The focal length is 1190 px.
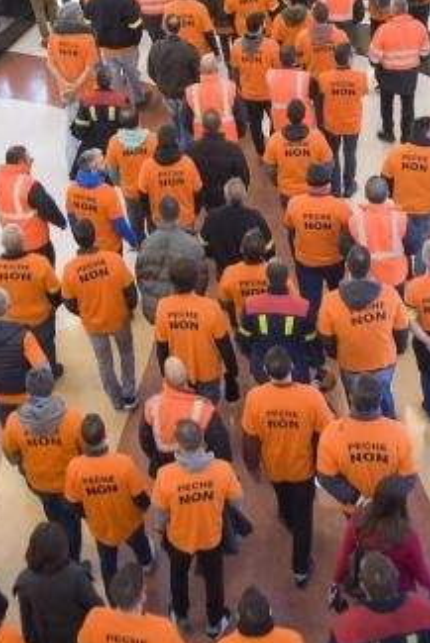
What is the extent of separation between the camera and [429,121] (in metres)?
7.97

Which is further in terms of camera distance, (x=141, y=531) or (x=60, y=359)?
(x=60, y=359)

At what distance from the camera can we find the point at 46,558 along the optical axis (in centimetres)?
532

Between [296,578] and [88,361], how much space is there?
9.46 feet

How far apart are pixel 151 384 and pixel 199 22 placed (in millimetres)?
3757

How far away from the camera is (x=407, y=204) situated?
8.17m

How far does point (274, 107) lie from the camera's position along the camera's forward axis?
9516mm

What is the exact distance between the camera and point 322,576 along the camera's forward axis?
269 inches

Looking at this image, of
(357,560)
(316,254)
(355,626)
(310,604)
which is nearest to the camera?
(355,626)

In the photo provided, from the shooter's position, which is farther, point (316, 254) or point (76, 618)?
point (316, 254)

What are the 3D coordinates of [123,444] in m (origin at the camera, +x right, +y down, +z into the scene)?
(-0.61, 0.83, 8.10)

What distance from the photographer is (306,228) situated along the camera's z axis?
7794 millimetres

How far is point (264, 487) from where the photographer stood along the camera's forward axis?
25.2 ft

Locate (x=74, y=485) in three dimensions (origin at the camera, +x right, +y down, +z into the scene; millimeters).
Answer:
(-694, 811, 5957)

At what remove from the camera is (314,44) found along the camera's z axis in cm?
996

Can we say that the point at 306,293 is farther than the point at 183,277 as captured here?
Yes

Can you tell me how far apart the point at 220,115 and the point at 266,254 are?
2.36 metres

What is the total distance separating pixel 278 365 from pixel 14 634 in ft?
5.78

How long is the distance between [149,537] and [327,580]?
3.68 feet

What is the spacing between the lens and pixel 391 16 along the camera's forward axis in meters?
9.91

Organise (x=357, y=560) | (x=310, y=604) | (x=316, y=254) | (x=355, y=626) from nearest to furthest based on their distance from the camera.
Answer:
(x=355, y=626) → (x=357, y=560) → (x=310, y=604) → (x=316, y=254)

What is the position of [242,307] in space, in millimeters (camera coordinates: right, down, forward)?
(170, -86, 7230)

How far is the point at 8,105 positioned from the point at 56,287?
6413 mm
